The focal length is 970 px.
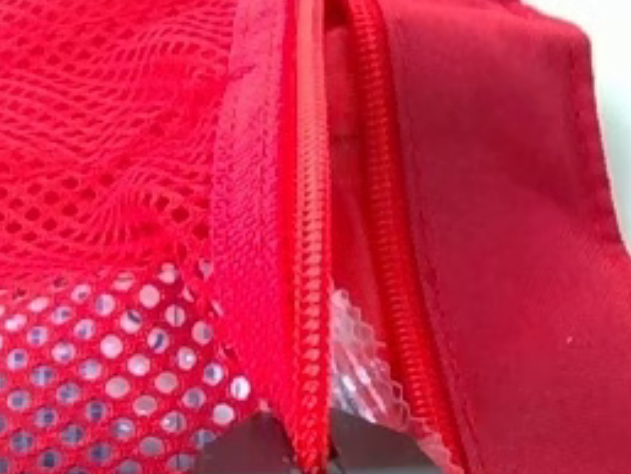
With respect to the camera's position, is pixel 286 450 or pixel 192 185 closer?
pixel 286 450

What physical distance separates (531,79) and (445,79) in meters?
0.023

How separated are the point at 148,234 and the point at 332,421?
5.7 centimetres

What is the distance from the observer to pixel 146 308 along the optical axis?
12.3cm

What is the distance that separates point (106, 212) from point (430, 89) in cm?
5.2

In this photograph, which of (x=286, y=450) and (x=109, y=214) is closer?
(x=286, y=450)

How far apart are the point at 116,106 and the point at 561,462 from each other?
9.0 centimetres

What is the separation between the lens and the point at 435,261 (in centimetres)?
13.7

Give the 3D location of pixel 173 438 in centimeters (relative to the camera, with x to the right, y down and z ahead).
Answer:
(-1.7, 2.3, 11.0)

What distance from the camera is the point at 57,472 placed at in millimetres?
109

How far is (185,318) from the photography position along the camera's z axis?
0.400 feet

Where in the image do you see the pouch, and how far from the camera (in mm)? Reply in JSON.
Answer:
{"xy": [499, 202], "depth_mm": 151}

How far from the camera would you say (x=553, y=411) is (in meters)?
0.131

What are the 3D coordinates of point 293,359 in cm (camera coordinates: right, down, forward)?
(-0.2, 1.3, 9.9)

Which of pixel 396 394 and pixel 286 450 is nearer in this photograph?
pixel 286 450

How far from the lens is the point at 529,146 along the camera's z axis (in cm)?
16.2

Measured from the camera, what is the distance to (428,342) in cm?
12.9

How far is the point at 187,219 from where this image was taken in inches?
5.16
